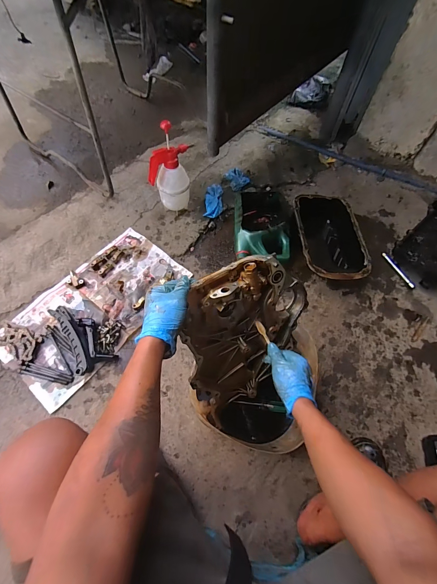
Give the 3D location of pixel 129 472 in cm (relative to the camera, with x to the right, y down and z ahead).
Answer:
(-8.9, 18.2, 28.2)

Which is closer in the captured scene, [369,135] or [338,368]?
[338,368]

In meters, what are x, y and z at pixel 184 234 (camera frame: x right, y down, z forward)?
(-0.128, -0.215, 1.050)

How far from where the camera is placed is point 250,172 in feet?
3.875

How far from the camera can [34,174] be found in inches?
45.70

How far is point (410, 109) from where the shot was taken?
1.053 meters

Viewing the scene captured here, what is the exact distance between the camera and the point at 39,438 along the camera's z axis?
1.007ft

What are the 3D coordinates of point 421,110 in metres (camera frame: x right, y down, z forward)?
(0.748, -0.667, 1.030)

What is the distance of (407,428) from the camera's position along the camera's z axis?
2.396 ft

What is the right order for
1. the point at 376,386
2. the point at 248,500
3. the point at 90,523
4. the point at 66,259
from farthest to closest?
the point at 66,259 > the point at 376,386 > the point at 248,500 > the point at 90,523

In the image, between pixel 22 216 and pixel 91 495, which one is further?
pixel 22 216

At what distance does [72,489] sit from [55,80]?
1.921m

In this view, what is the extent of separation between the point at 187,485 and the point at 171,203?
0.871 meters

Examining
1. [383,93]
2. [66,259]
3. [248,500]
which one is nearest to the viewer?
[248,500]

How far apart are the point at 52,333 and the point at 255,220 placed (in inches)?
31.05

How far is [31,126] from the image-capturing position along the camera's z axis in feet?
4.334

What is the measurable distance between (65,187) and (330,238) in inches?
42.05

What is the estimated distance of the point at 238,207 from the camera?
98.7cm

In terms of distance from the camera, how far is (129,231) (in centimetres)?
103.7

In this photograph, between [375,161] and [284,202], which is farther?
[375,161]

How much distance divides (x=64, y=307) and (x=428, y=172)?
57.42 inches

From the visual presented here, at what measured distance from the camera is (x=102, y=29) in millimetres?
1606

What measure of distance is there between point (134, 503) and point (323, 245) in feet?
3.247
